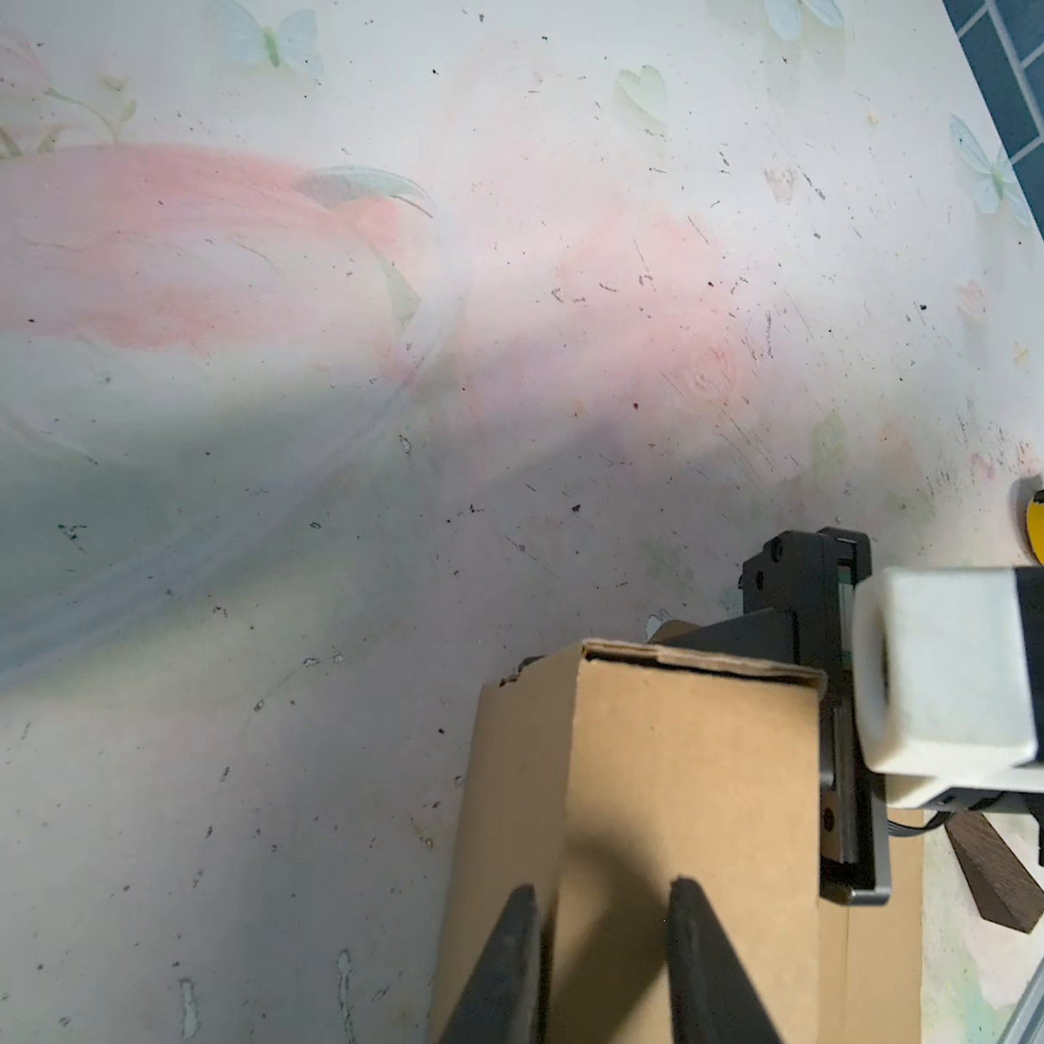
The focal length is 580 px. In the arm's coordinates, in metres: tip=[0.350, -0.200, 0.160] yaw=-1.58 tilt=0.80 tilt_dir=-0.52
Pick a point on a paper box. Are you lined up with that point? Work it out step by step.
Paper box: pixel (692, 794)
Where the gripper would land, going straight down: (593, 909)
Gap right in the image: about 0.021 m
Gap up in the image: about 0.015 m
Image right, in the arm's axes = (cos(yaw), sin(yaw)) = (cos(-1.58), sin(-1.58)) = (-0.009, -1.000)
Image up, in the arm's axes = (-sin(yaw), cos(yaw)) = (1.000, -0.009)
Move = gap right * image right + gap up * image up = 0.021 * (-0.009, -1.000) + 0.015 * (1.000, -0.009) = (0.015, -0.021) m
Goal = tip + move = (0.350, -0.200) + (0.015, -0.021) = (0.365, -0.221) m
Distance to move = sqrt(0.015^2 + (-0.021)^2) = 0.026 m
Lined up (within 0.02 m)? 0.026 >= 0.02, so no
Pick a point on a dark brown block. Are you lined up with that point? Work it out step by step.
Dark brown block: pixel (996, 873)
Where the gripper would land, going straight down: (593, 909)
Gap right in the image: about 0.333 m
Gap up in the image: about -0.063 m, after correcting for the viewing angle (in raw pixels, the point is above the landing spot)
Image right, in the arm's axes = (cos(yaw), sin(yaw)) = (cos(-1.58), sin(-1.58)) = (-0.009, -1.000)
Image up, in the arm's axes = (-sin(yaw), cos(yaw)) = (1.000, -0.009)
Move = gap right * image right + gap up * image up = 0.333 * (-0.009, -1.000) + (-0.063) * (1.000, -0.009) = (-0.066, -0.332) m
Goal = tip + move = (0.350, -0.200) + (-0.066, -0.332) = (0.284, -0.532) m
Distance to move = sqrt((-0.066)^2 + (-0.332)^2) = 0.338 m
Lined up (within 0.02 m)? 0.338 >= 0.02, so no
